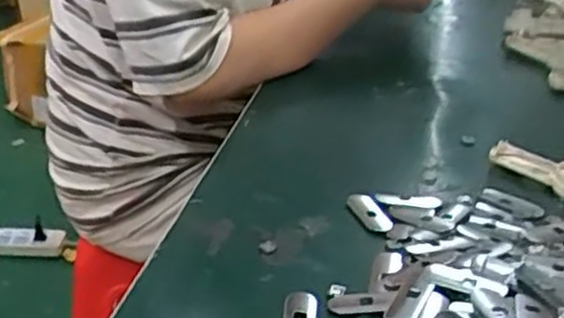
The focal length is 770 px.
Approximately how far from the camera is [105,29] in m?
0.82

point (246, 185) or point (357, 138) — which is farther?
point (357, 138)

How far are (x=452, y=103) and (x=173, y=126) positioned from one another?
1.070 feet

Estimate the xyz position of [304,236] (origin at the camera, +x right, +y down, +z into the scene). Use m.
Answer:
(0.016, 0.052, 0.519)

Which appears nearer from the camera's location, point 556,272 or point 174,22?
point 556,272

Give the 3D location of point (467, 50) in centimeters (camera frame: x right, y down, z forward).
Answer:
(20.6, -12.0, 85.3)

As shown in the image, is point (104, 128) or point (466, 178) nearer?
point (466, 178)

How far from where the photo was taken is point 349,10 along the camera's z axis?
83.5 cm

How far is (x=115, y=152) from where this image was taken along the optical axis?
0.89m

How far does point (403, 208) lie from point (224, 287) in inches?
5.96

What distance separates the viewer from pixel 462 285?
0.45 m

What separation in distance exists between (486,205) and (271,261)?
17.5 centimetres

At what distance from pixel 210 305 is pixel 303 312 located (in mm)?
57

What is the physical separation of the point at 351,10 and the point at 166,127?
0.25m

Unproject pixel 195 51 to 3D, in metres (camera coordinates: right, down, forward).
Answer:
(-0.079, -0.098, 0.701)

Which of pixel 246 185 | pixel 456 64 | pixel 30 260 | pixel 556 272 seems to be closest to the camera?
pixel 556 272

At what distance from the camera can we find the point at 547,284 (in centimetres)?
44.6

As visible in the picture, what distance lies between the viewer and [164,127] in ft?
2.88

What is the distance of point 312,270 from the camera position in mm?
483

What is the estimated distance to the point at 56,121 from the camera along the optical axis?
3.047 ft

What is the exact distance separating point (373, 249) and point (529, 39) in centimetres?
43.5

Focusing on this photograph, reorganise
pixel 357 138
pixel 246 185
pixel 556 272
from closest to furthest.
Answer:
1. pixel 556 272
2. pixel 246 185
3. pixel 357 138

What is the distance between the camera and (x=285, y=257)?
498 millimetres
